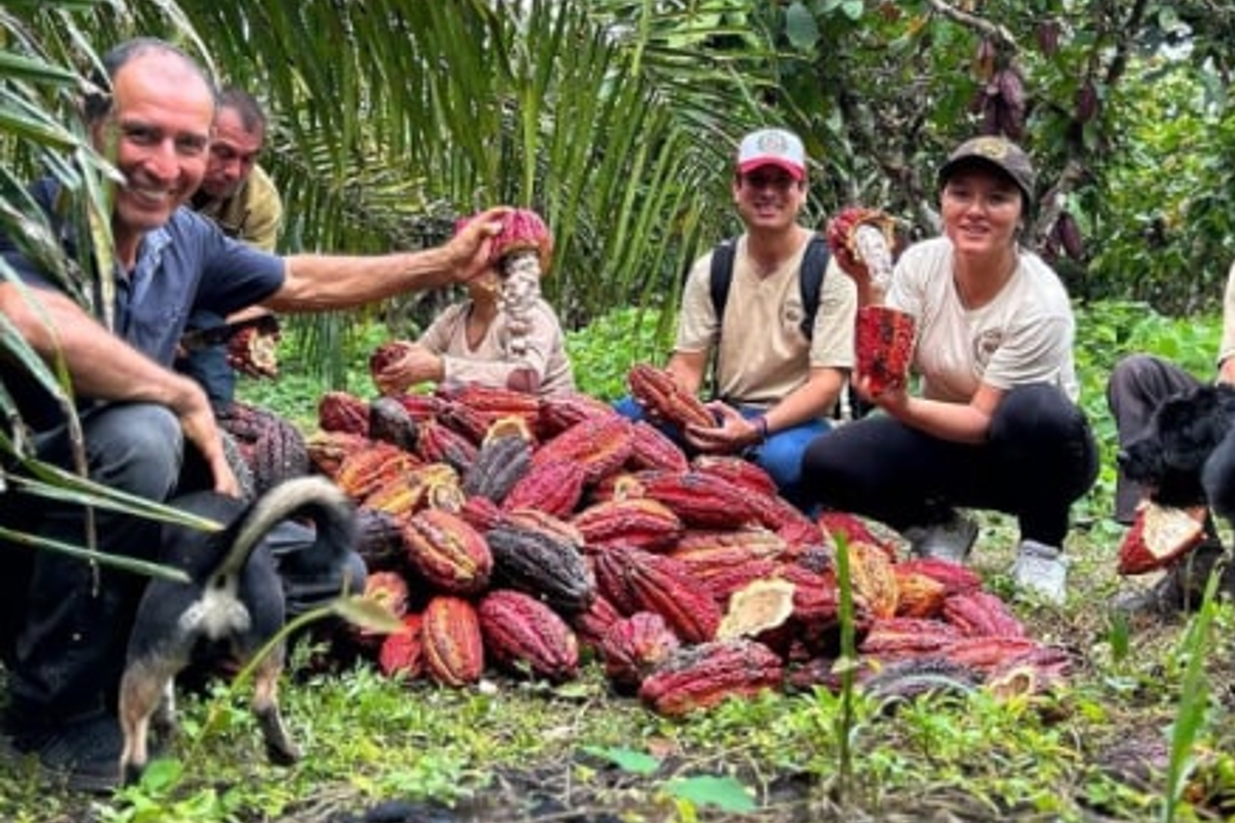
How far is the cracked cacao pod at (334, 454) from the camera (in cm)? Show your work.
Edge pixels: (306, 443), (369, 444)
True span ≈ 18.2 cm
Span in the image = √((369 - 306)² + (444 - 443)²) = 63 px
Focal length ≈ 1610 px
Depth = focal length · true span / span in the image = 1610 · 18.2 / 63 = 465.1 cm
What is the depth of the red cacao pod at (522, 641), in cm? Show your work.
Edge pixels: (482, 636), (576, 636)
True span ≈ 22.6 cm
Span in the image = 576 - 482 = 94 px
Depth = focal length · true span / span in the image = 1610 · 22.6 / 94 = 387.1 cm
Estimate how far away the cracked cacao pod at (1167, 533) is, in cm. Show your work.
Edge pixels: (1122, 538), (1206, 538)
True span ≈ 21.6 cm
Span in the image = 1206 - 1122 = 84 px
Depth = focal length · true span / span in the image = 1610 · 21.6 / 84 = 414.0 cm
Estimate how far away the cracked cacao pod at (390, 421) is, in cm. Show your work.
Edge pixels: (393, 397), (393, 445)
True span ≈ 14.4 cm
Span in the image = 445 - 397 = 48 px
Depth = focal length · true span / span in the image = 1610 · 14.4 / 48 = 483.0 cm
